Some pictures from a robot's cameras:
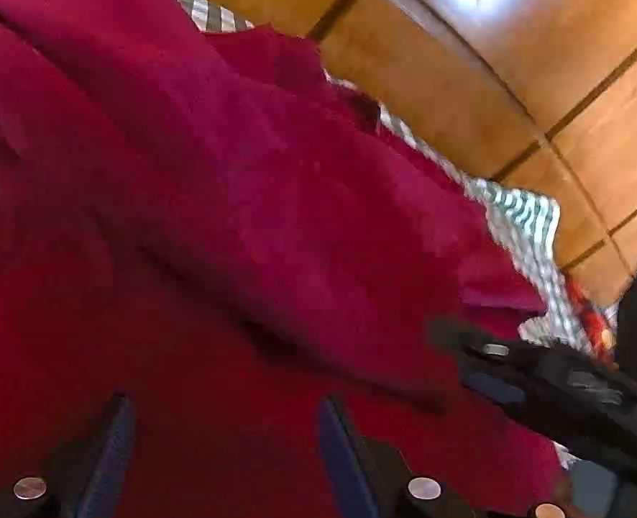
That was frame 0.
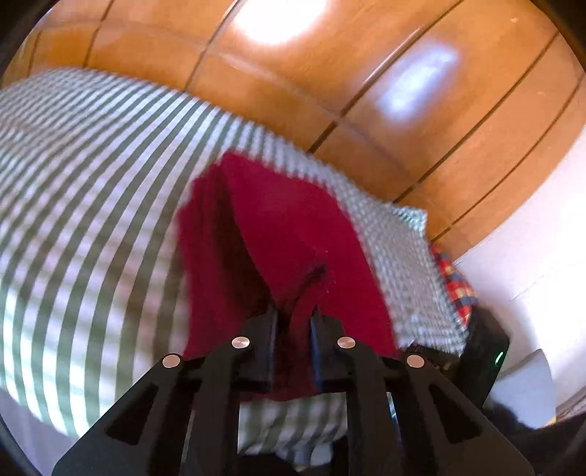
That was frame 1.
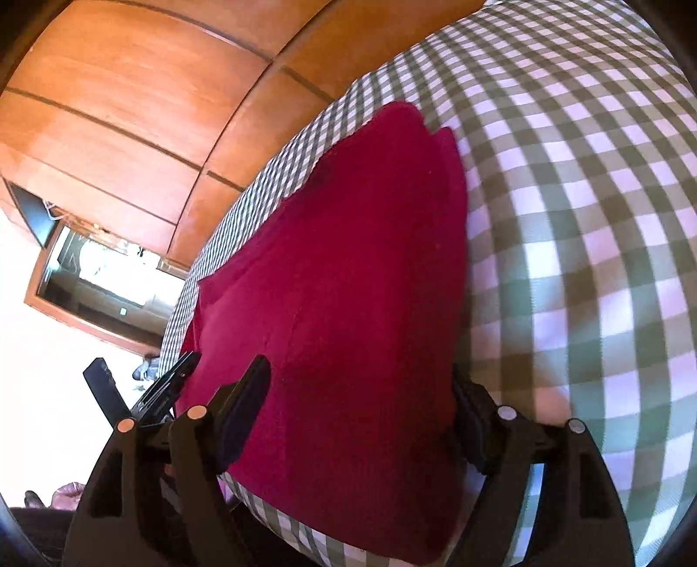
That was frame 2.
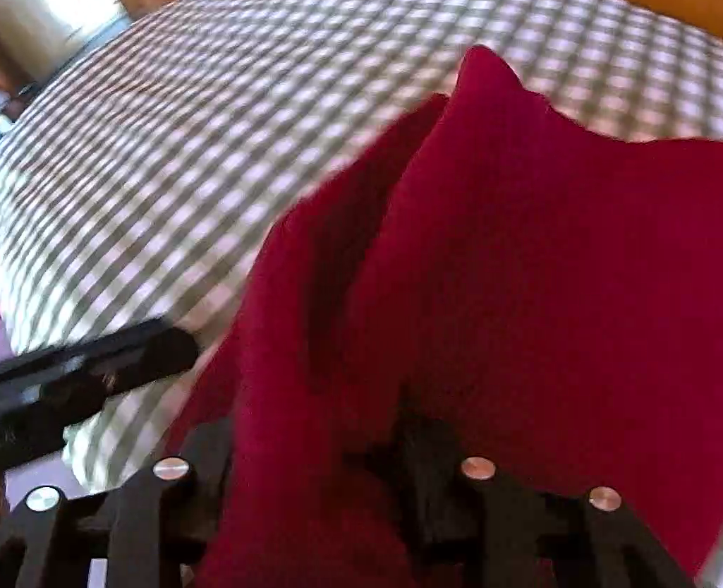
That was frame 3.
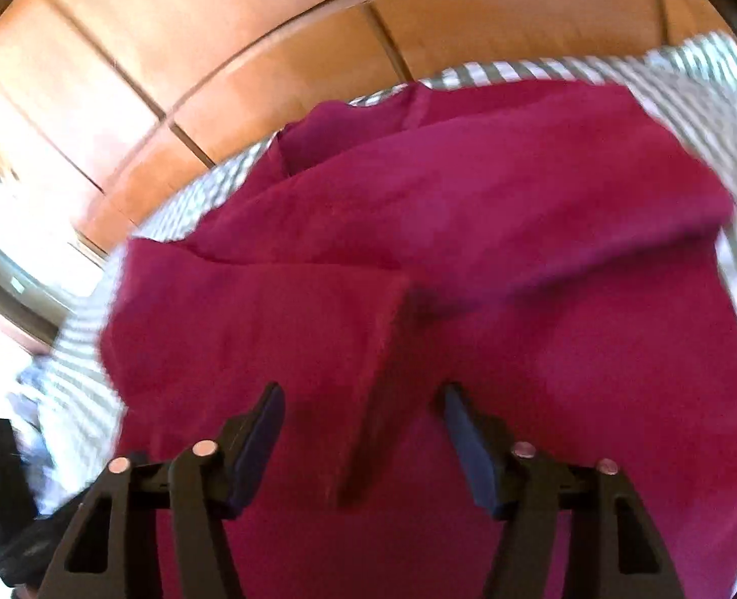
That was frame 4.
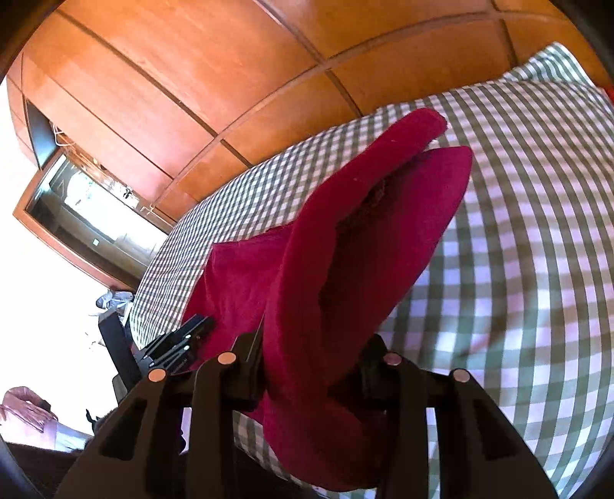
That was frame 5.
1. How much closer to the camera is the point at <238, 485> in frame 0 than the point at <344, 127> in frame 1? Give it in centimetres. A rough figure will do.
42 cm
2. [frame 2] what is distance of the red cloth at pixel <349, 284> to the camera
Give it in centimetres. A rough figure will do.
15 cm
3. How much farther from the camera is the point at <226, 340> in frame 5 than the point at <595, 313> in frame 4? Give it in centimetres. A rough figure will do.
20 cm
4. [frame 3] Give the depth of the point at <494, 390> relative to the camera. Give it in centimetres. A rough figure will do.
13 cm
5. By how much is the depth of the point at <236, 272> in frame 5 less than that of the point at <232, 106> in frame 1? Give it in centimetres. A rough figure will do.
15 cm
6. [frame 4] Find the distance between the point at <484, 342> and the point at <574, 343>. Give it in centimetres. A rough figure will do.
4 cm
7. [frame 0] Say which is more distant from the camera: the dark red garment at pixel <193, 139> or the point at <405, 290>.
the point at <405, 290>
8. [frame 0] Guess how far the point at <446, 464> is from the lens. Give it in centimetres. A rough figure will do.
21 cm
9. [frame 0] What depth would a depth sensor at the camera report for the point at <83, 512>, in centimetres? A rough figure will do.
6 cm
